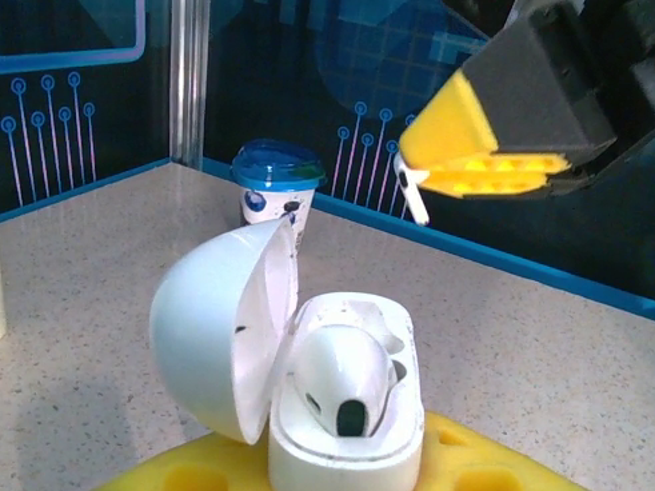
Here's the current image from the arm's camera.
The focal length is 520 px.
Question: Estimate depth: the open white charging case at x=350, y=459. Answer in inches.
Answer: 2.3

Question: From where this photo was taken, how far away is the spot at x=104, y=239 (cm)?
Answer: 55.4

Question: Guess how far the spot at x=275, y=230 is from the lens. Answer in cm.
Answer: 7.8

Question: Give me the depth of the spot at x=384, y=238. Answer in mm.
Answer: 657

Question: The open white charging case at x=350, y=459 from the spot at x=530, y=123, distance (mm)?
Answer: 165

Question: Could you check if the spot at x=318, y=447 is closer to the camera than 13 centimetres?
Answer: Yes

